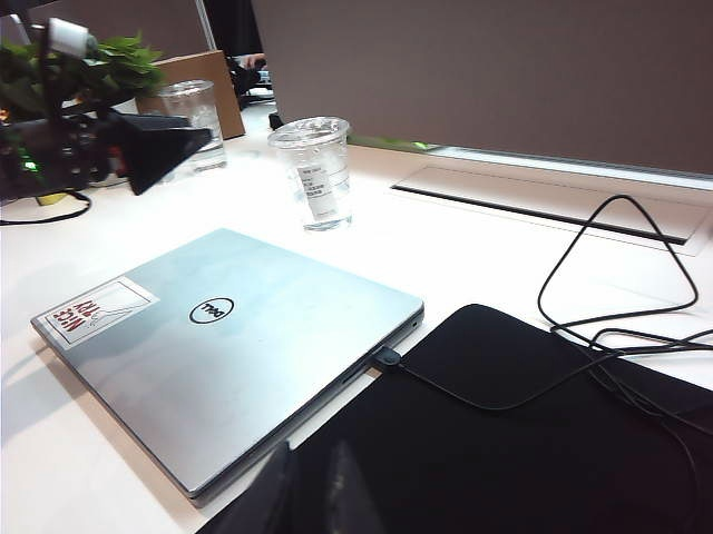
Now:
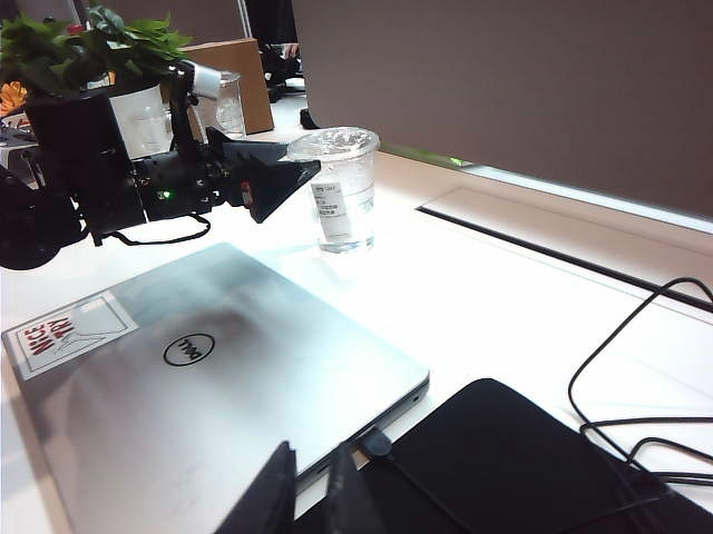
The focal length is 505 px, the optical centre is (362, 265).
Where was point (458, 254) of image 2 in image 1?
[434, 218]
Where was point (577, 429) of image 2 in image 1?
[548, 330]
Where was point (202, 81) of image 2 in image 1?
moved
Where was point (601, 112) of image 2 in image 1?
[543, 87]
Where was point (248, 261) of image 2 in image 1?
[248, 240]
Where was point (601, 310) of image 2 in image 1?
[559, 247]
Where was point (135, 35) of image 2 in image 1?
[110, 51]
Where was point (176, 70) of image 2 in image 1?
moved
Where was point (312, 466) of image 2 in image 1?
[338, 377]
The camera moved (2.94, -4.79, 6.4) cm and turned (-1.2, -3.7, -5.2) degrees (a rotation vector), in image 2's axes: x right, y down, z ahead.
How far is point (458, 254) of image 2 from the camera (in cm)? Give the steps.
Match in image 1: (434, 218)
Lens distortion: small
Without the rotation = (434, 218) rotated by (1.2, 3.7, 5.2) degrees = (472, 215)
Parallax in y = 215 − 254 = -39 px
Pixels from centre = 215 − 265 = -50 px
Depth = (focal length × move down − pixels from centre × move ahead) / parallax = (505 × (-4.79) − (-50) × 6.4) / (-39) = (-2418.95 − (-320)) / (-39) = -2098.95 / (-39) = 53.8 cm
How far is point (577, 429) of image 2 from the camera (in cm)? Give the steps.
Match in image 1: (548, 330)
Lens distortion: small
Without the rotation = (548, 330) rotated by (1.2, 3.7, 5.2) degrees = (579, 339)
Parallax in y = 339 − 429 = -90 px
Pixels from centre = 339 − 265 = 74 px
Depth = (focal length × move down − pixels from centre × move ahead) / parallax = (505 × (-4.79) − 74 × 6.4) / (-90) = (-2418.95 − 473.6) / (-90) = -2892.55 / (-90) = 32.1 cm
